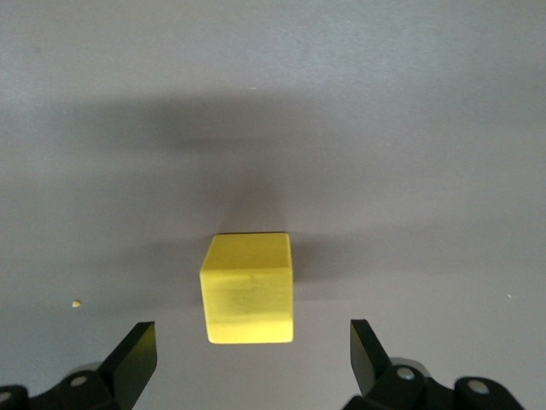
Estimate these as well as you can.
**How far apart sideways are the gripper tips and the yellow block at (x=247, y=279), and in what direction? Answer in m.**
0.003 meters to the left

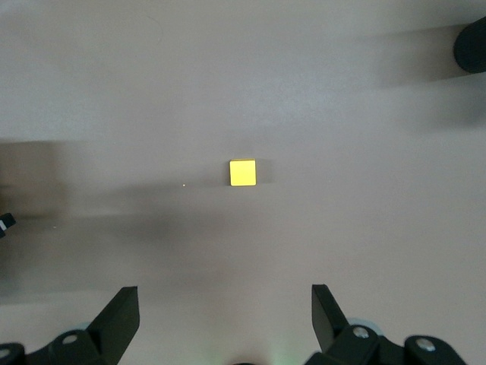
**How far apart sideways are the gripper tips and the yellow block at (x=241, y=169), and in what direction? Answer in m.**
0.009 meters to the right

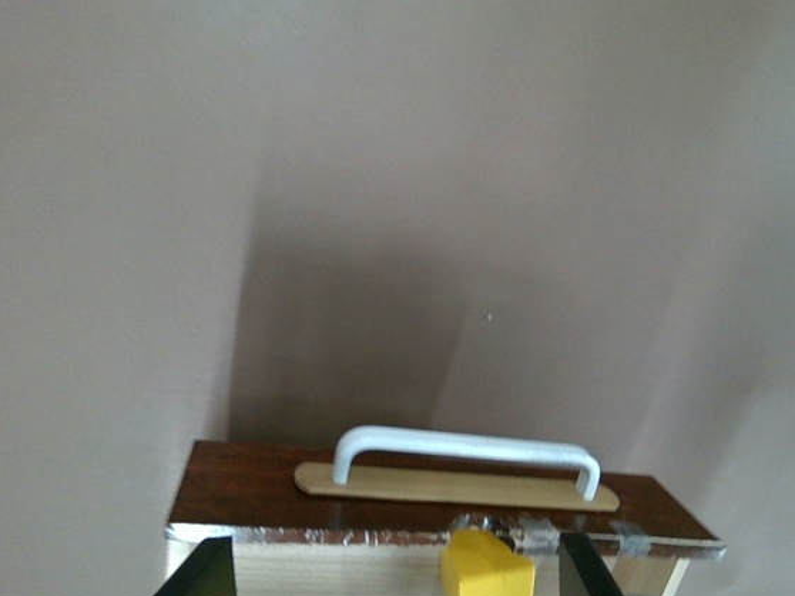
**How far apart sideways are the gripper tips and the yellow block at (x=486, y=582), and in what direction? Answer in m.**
0.042 meters to the right

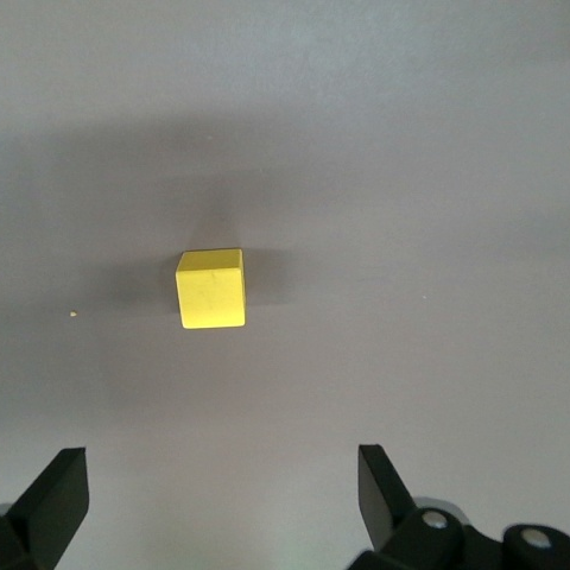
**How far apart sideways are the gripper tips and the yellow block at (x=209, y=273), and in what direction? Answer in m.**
0.020 meters to the left

